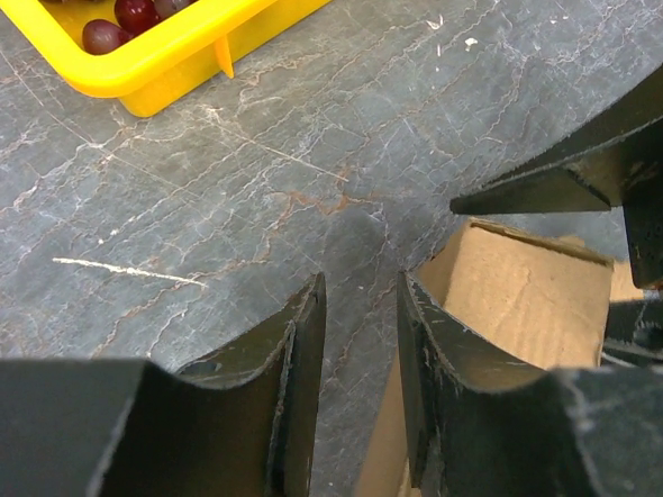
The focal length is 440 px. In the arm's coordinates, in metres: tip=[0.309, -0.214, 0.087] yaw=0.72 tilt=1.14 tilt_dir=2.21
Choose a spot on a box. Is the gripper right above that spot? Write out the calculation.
Box: at (553, 288)
Spot straight below the gripper: (335, 306)
Offset right in the picture ≈ 0.060 m
Offset up in the picture ≈ -0.002 m
Picture right, in the arm's axes = (cos(yaw), sin(yaw)) = (cos(0.72), sin(0.72)) = (0.752, 0.659)
Picture up, in the arm's axes = (-sin(yaw), cos(yaw)) = (-0.659, 0.752)
Move = offset right × picture right + offset up × picture up = 0.060 × (0.752, 0.659) + (-0.002) × (-0.659, 0.752) = (0.046, 0.038) m
Goal = tip + move = (0.309, -0.214) + (0.046, 0.038) = (0.355, -0.176) m
Distance to move = √(0.046² + 0.038²) = 0.060 m
Lined up (within 0.02 m)? 0.060 ≥ 0.02, so no
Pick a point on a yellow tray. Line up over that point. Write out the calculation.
Yellow tray: at (171, 59)
Spot straight below the gripper: (335, 306)
Offset right in the picture ≈ -0.074 m
Offset up in the picture ≈ 0.090 m
Picture right, in the arm's axes = (cos(yaw), sin(yaw)) = (cos(0.72), sin(0.72)) = (0.752, 0.659)
Picture up, in the arm's axes = (-sin(yaw), cos(yaw)) = (-0.659, 0.752)
Move = offset right × picture right + offset up × picture up = -0.074 × (0.752, 0.659) + 0.090 × (-0.659, 0.752) = (-0.115, 0.019) m
Goal = tip + move = (0.309, -0.214) + (-0.115, 0.019) = (0.194, -0.195) m
Distance to move = √((-0.115)² + 0.019²) = 0.117 m
Lined up already (within 0.02 m)? 0.117 ≥ 0.02, so no
